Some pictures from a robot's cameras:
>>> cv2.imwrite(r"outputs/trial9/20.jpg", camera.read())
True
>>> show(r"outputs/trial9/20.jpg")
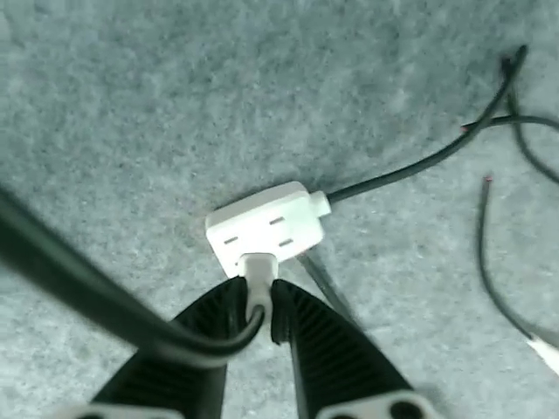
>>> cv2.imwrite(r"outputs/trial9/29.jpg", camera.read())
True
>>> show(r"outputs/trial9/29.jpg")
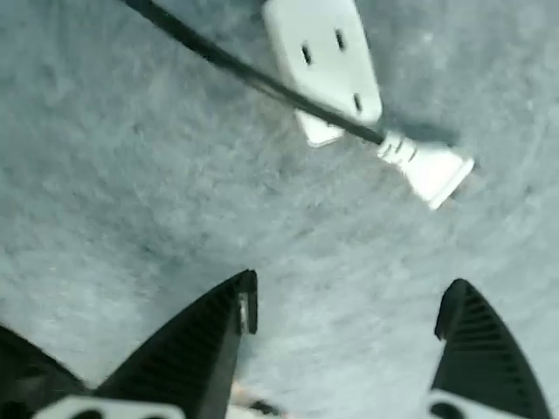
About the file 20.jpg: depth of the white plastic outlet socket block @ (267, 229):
7 inches.
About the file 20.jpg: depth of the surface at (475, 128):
7 inches.
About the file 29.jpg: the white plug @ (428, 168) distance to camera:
6 inches.
